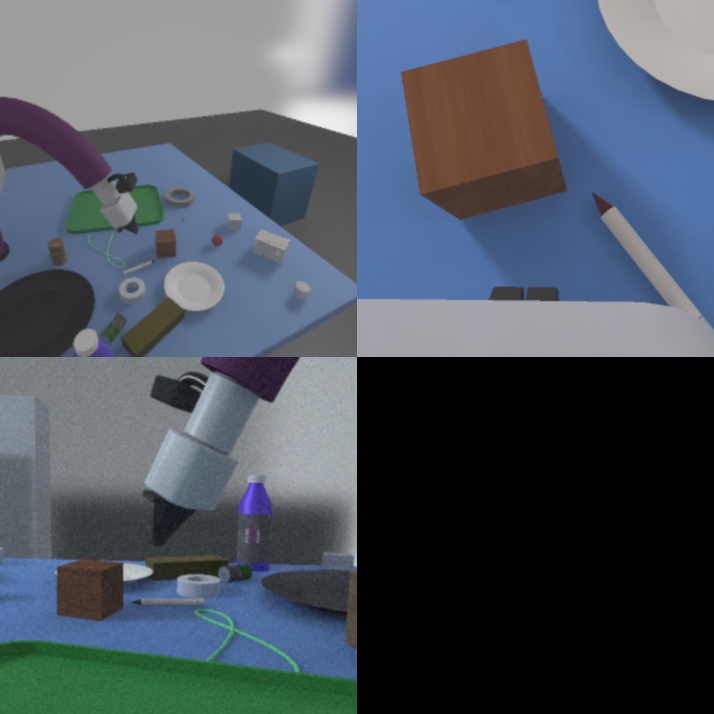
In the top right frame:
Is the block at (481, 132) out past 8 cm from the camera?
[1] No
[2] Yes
[2]
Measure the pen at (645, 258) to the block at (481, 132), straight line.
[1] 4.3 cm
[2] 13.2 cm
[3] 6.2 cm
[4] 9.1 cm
[4]
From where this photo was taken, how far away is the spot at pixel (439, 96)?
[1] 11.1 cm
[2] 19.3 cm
[2]
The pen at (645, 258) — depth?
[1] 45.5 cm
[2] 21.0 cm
[2]
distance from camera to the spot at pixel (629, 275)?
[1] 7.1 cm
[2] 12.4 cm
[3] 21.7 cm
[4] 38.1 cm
[3]
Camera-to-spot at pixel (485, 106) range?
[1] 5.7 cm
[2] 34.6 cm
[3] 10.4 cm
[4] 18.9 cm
[4]
